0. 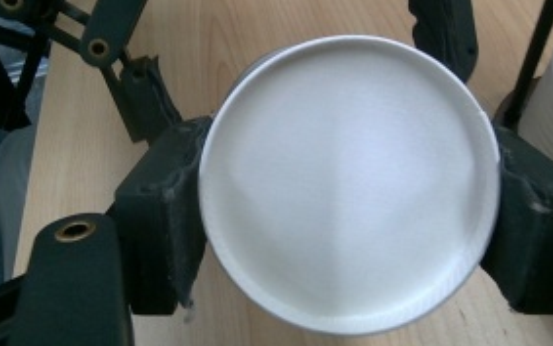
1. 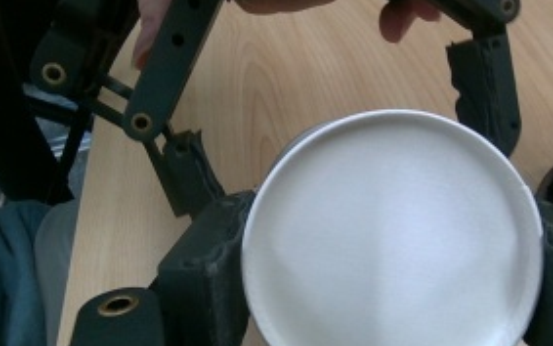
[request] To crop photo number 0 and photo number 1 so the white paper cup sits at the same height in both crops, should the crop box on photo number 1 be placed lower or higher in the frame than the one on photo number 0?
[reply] Lower.
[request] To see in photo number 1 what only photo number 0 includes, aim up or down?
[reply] Down.
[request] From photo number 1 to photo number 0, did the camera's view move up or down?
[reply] Down.
